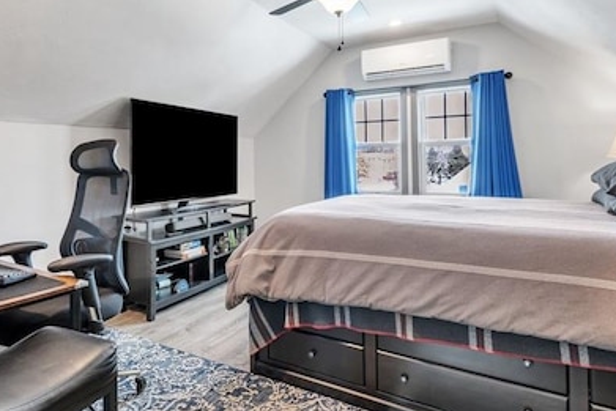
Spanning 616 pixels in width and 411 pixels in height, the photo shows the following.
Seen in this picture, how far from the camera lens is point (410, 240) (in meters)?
2.00

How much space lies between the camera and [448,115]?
4607 millimetres

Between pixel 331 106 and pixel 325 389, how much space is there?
3283 millimetres

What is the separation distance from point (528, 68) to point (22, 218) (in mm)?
4536

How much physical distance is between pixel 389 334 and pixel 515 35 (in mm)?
3441

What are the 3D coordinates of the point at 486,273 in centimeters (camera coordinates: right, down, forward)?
(71, 26, 184)

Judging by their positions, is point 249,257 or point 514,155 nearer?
point 249,257

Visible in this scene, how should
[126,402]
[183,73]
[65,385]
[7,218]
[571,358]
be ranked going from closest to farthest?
[65,385] → [571,358] → [126,402] → [7,218] → [183,73]

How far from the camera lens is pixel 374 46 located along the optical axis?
4606mm

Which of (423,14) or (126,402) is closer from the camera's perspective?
(126,402)

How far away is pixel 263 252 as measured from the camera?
2.24 meters

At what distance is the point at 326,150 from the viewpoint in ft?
16.0

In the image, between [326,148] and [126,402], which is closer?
[126,402]

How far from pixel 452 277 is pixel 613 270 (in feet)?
1.77

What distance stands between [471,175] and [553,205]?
155 cm

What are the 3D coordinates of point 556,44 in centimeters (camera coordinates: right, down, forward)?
(210, -140, 367)

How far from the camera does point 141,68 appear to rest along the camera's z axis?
9.77 ft

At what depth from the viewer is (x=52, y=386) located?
3.49 ft

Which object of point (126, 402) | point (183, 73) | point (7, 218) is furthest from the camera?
point (183, 73)

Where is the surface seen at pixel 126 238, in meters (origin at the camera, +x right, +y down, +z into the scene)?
(-1.49, 0.26, 3.30)

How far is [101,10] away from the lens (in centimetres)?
234

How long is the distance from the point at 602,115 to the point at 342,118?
2.38 meters

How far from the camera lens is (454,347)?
6.49 ft
